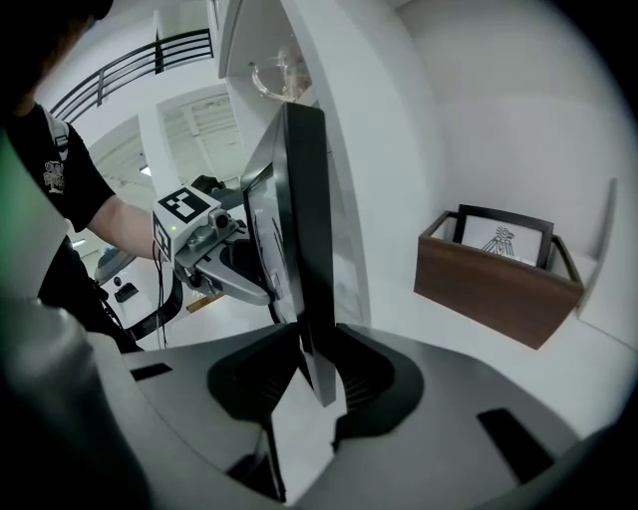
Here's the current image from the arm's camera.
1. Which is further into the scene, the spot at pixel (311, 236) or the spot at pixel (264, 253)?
The spot at pixel (264, 253).
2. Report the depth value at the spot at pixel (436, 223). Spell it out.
One hundred ninety-one millimetres.
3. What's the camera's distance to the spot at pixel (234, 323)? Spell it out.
Two hundred fifty-four millimetres.
